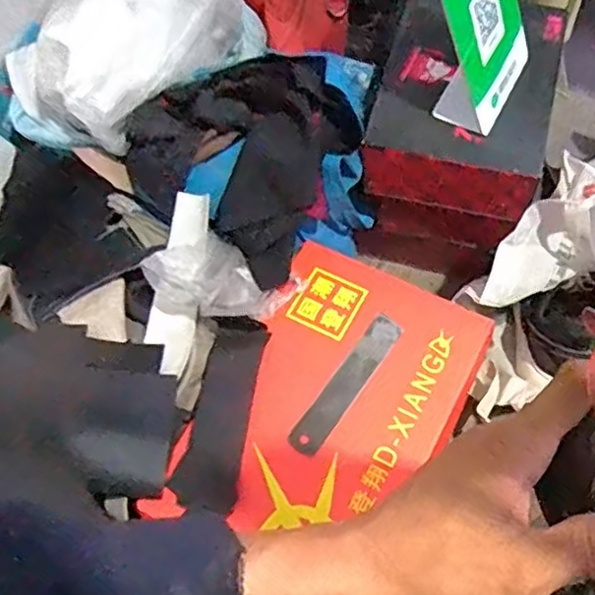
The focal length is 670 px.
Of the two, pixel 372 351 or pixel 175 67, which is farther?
pixel 175 67

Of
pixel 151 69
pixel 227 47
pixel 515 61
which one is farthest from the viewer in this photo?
pixel 227 47

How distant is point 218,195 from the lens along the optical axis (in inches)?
27.08

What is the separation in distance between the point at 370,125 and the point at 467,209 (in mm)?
133

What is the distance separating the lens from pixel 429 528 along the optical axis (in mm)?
267

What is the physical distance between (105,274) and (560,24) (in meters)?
0.530

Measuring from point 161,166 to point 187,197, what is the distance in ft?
0.147

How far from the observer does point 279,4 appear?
2.896 ft

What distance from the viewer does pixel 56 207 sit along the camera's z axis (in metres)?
0.748

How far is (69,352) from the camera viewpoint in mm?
676

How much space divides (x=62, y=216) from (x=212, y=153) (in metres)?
0.181

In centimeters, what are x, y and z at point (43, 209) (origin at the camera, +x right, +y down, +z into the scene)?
(-26.4, -9.1, 74.9)

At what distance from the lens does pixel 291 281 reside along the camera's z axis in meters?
0.687

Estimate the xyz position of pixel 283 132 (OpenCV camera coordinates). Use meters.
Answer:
(-0.012, -0.164, 0.678)

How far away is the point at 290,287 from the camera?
2.248 ft

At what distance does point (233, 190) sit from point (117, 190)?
13.0 centimetres

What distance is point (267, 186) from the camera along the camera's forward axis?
677 mm

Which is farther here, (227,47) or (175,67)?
(227,47)

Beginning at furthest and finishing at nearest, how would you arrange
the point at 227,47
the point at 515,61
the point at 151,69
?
the point at 227,47 → the point at 151,69 → the point at 515,61

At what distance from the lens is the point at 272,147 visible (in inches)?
26.77

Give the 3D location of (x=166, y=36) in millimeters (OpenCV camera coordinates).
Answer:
(-130, -265, 715)

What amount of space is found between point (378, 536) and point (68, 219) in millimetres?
570

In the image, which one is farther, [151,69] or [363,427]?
[151,69]
